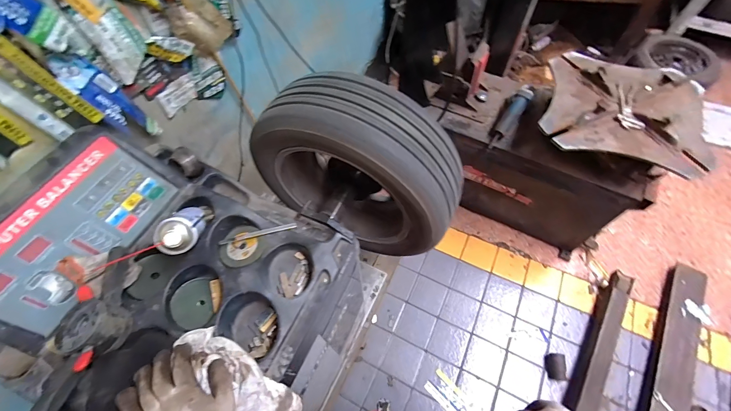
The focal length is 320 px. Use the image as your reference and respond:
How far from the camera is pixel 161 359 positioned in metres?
0.503

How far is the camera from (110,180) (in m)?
0.650

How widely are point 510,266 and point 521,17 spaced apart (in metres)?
1.141

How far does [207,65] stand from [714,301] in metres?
2.301

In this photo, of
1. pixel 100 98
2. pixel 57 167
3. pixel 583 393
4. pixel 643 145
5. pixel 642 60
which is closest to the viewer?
pixel 57 167

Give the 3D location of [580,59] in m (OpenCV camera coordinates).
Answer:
(0.832, -0.566, 1.233)

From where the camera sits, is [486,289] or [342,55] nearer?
[486,289]

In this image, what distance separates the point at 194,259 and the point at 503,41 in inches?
63.32

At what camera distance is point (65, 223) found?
59.5 centimetres

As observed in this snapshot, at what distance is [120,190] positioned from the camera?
0.657m

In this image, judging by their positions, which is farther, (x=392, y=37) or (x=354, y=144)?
(x=392, y=37)

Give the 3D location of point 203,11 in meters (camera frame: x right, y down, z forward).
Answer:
(-0.494, -0.592, 0.972)

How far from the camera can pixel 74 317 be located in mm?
524

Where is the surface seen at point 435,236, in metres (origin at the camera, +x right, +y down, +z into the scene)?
(0.180, 0.081, 0.819)

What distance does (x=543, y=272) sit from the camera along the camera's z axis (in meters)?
1.537

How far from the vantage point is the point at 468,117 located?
138.3cm

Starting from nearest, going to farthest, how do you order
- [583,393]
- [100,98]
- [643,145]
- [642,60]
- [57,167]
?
[57,167] < [100,98] < [643,145] < [583,393] < [642,60]

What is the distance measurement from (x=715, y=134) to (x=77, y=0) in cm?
310.1

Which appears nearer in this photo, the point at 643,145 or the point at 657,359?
the point at 643,145

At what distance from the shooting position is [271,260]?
690 mm

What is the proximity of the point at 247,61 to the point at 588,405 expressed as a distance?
1.838 metres

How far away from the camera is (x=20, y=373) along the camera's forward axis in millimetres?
561

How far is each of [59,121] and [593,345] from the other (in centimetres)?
192.3
